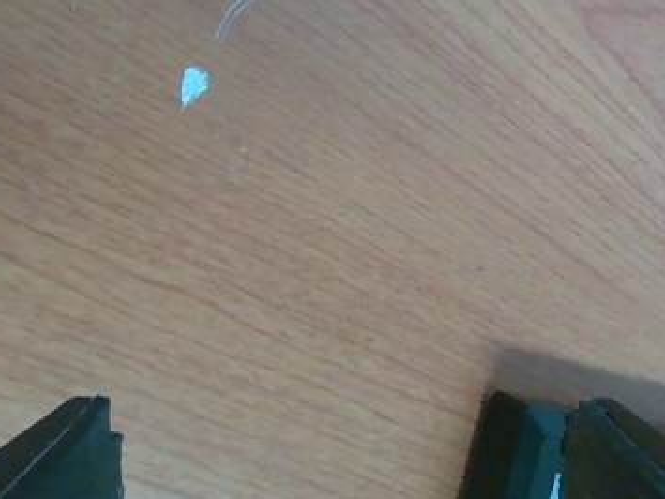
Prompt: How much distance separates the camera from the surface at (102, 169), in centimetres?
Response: 14 cm

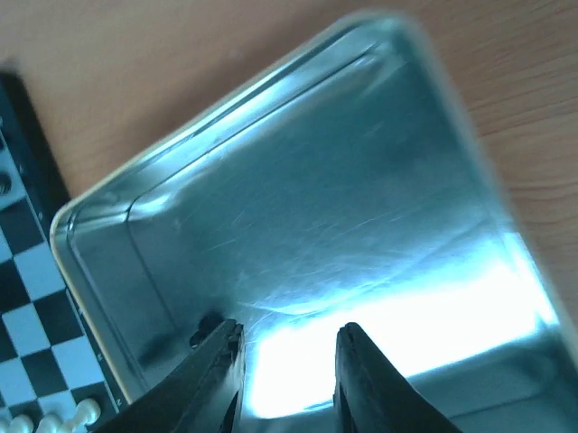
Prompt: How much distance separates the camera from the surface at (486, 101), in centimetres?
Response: 15 cm

